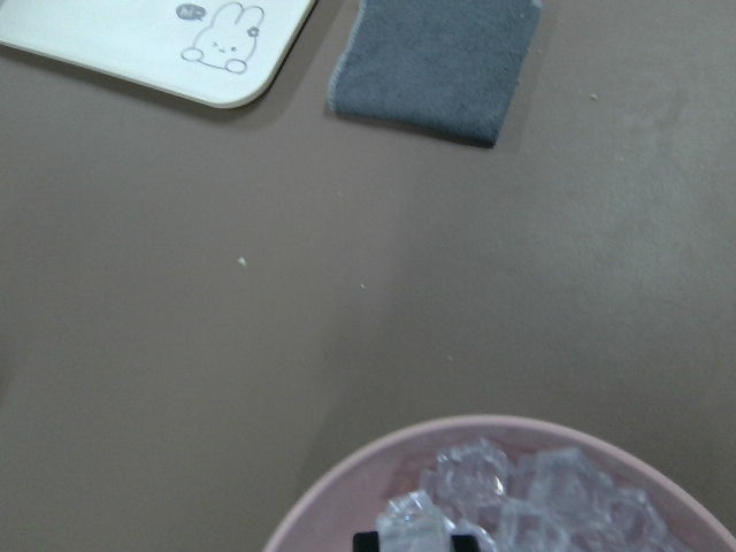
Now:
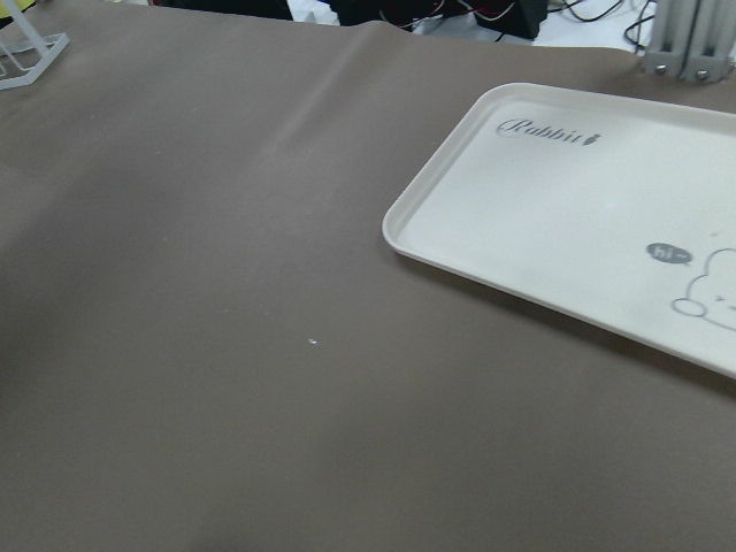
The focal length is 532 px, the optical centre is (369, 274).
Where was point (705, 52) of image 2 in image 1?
out of view
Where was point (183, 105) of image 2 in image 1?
out of view
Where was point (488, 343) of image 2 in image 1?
[47, 107]
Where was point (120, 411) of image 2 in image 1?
out of view
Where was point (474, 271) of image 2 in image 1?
[44, 49]
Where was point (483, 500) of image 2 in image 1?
[26, 222]
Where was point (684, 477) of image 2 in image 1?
[158, 179]
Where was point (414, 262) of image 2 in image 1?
[1, 49]
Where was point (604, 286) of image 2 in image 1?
[138, 47]
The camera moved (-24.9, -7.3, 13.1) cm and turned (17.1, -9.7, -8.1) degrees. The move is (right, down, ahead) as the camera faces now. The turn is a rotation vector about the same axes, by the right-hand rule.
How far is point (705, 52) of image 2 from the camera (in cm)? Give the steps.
In image 1: out of view, so can't triangulate
Depth by eye ≈ 43.9 cm
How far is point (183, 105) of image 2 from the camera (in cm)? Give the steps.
In image 1: out of view, so can't triangulate
Depth by eye ≈ 66.9 cm
